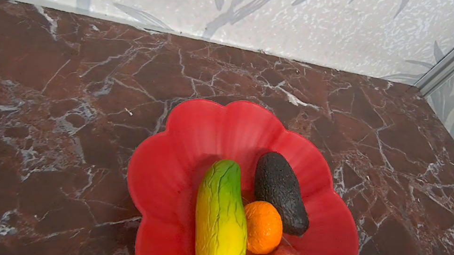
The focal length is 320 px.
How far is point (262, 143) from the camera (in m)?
0.406
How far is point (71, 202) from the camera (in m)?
0.298
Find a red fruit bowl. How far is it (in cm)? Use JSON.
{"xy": [210, 133], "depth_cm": 37.8}
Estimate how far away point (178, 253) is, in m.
0.303
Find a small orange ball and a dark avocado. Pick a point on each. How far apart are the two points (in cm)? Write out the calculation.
Small orange ball: pixel (263, 219), depth ≈ 32.2 cm
Dark avocado: pixel (276, 177), depth ≈ 36.0 cm
Offset across the image ≈ 3.5 cm
Depth offset = 36.0 - 32.2 = 3.8 cm
Straight-line distance = √(offset across the image² + depth offset²) = √(3.5² + 3.8²) = 5.2 cm
